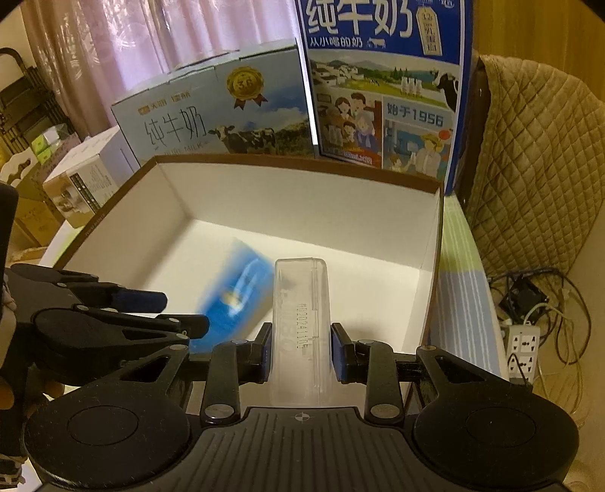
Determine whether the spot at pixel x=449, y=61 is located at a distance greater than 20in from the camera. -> no
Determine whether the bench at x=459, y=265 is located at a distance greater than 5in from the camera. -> yes
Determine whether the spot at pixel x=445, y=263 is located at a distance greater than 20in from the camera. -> no
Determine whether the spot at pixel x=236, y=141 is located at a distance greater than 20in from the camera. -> no
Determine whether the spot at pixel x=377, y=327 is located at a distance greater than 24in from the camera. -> no
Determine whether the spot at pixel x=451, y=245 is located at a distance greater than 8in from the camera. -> yes
